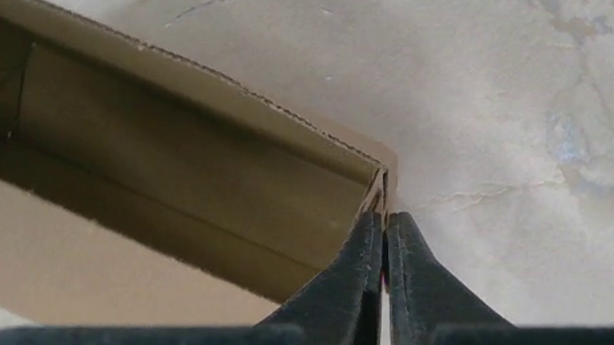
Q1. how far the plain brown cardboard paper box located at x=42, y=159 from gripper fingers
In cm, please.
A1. 19.3

